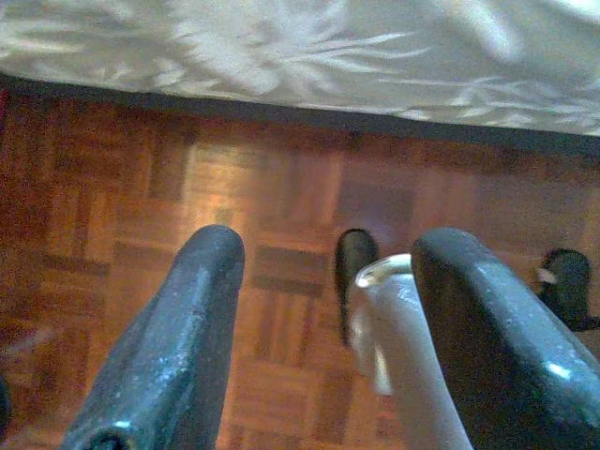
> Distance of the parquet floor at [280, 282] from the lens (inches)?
26.8 in
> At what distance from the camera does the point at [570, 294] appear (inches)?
24.3 in
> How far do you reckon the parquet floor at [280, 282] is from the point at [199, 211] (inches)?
7.8 in
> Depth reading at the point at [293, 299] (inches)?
26.7 in
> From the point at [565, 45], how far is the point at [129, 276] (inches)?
28.2 in
